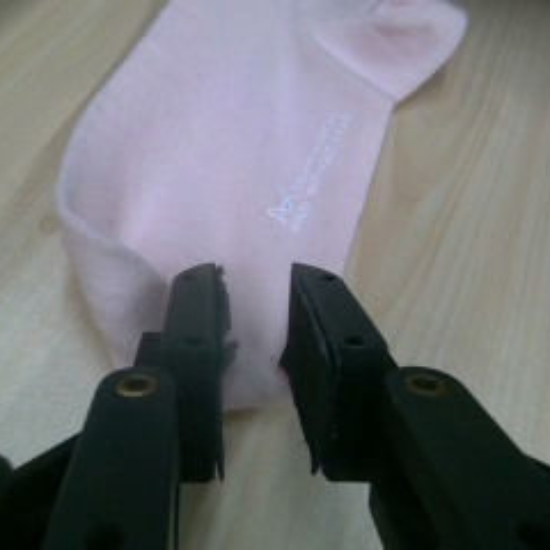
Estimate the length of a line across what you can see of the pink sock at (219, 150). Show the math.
True size ≈ 7.7 cm
Edges: (98, 90), (359, 220)
Size in the image = √((359 − 98)² + (220 − 90)²) = 292 px
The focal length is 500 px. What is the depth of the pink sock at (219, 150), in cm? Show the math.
Depth = focal length × true size / size in the image = 500 × 7.7 / 292 = 13.2 cm
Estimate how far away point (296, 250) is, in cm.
11.6
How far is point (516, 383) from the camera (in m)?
0.13
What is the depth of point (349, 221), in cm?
13.4
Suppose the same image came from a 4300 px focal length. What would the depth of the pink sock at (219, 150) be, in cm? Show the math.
Depth = focal length × true size / size in the image = 4300 × 7.7 / 292 = 113.4 cm
